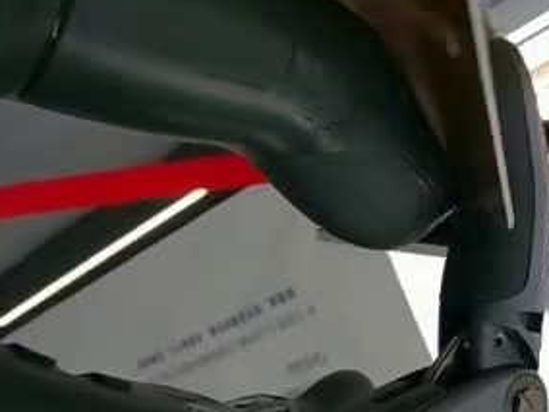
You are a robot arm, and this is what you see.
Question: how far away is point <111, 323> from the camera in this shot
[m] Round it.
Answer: Approx. 4.65m.

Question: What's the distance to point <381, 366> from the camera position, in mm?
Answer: Approx. 3445mm.

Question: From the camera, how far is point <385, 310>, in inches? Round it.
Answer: Approx. 134in.

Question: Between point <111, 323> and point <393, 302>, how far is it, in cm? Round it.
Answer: Approx. 185cm.

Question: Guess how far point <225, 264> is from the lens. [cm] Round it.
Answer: Approx. 399cm.

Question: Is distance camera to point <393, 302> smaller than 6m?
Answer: Yes.

